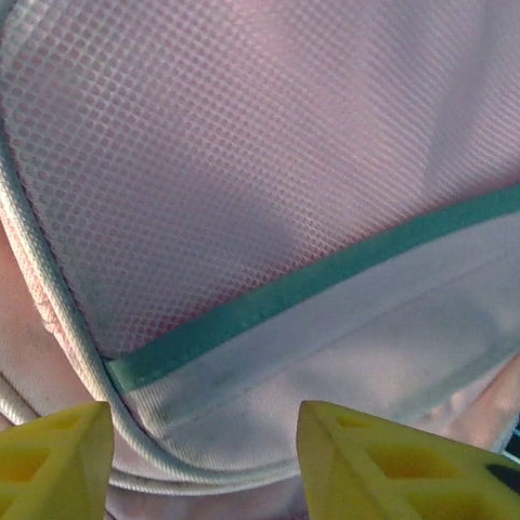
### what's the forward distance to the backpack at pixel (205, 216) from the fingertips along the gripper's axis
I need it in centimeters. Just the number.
2.6

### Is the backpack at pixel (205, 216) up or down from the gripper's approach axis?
up

